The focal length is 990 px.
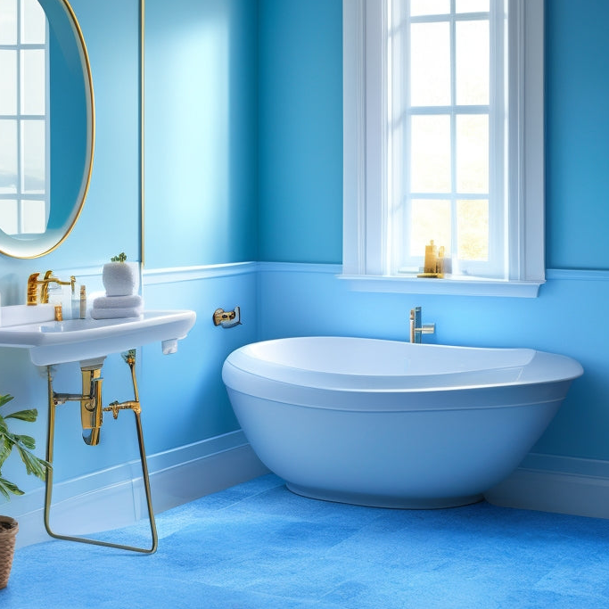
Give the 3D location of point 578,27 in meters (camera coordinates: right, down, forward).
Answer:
(1.07, -1.08, 3.90)

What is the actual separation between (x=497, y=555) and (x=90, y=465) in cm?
148

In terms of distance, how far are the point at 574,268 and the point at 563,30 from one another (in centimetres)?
94

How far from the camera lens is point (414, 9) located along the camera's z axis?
171 inches

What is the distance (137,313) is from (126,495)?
843 mm

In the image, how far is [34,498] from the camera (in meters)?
3.39

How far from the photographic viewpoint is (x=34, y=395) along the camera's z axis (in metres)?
3.37

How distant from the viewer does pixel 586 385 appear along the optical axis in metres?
3.98

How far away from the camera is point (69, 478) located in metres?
3.54

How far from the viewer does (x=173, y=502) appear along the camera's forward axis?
405 centimetres

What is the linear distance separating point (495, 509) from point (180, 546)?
4.25 ft

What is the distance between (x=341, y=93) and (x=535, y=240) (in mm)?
1117

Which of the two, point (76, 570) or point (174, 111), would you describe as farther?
point (174, 111)

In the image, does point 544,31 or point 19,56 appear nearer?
point 19,56

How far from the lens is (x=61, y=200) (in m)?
3.44

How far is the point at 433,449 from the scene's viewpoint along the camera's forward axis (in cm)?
359

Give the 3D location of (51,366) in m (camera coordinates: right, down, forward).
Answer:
(-0.83, 0.21, 3.27)

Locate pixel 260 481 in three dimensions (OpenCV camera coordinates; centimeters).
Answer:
(-19, 78, 440)

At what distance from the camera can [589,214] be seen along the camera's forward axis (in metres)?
3.94

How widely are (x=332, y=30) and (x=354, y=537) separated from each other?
2.25m

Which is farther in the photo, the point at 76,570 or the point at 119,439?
the point at 119,439
